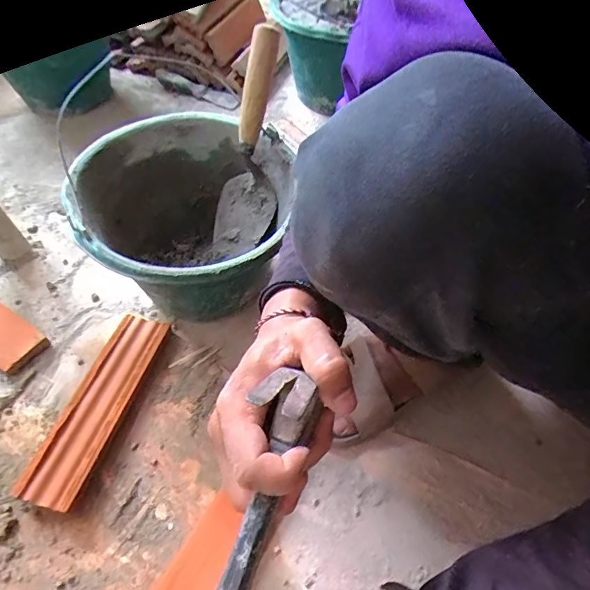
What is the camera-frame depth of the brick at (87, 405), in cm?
49.6
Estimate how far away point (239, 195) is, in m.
0.518
